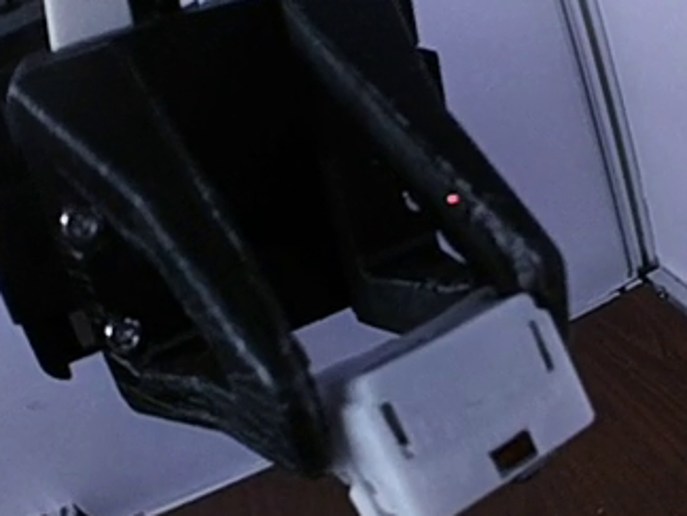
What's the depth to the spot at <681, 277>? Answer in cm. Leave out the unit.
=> 72
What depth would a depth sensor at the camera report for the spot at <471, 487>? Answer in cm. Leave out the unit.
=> 7
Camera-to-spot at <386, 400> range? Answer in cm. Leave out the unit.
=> 7
